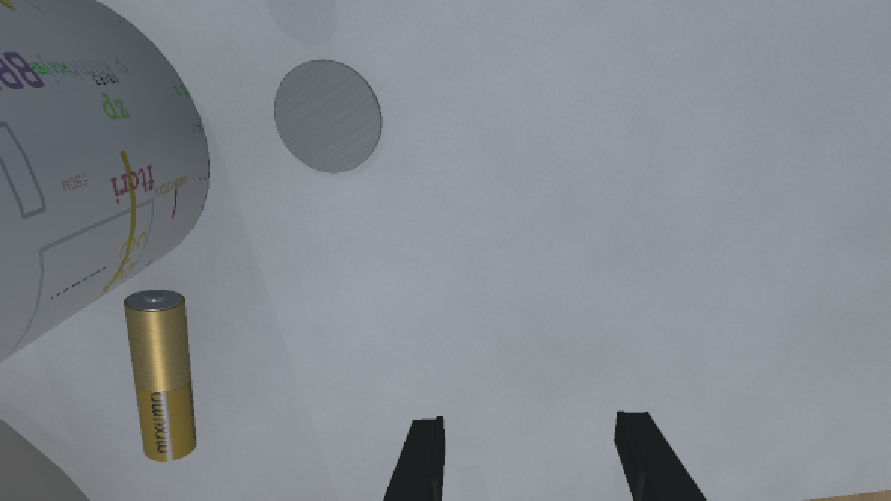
The side offset from the fingertips to the battery works out to 9.9 centimetres to the left.
The side offset from the fingertips to the coin works out to 4.9 centimetres to the left.
The side offset from the fingertips to pixel (790, 112) works out to 6.5 centimetres to the right.
The side offset from the fingertips to pixel (582, 427) works out to 2.1 centimetres to the right.
